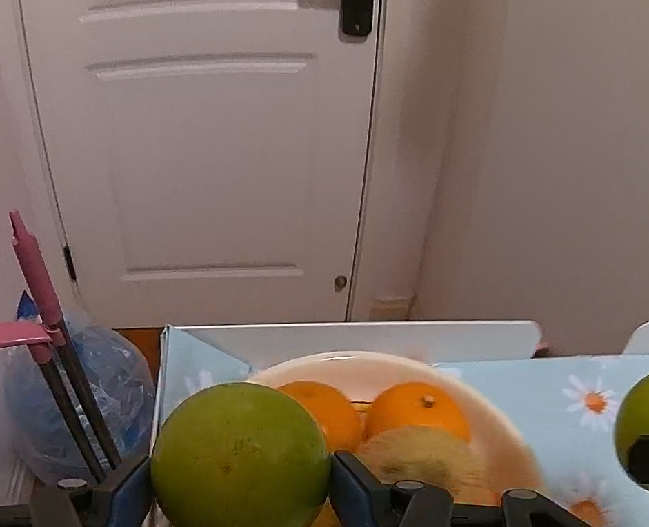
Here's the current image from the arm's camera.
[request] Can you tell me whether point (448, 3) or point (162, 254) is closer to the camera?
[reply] Point (448, 3)
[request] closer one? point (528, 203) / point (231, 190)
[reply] Point (528, 203)
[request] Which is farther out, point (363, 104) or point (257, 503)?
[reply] Point (363, 104)
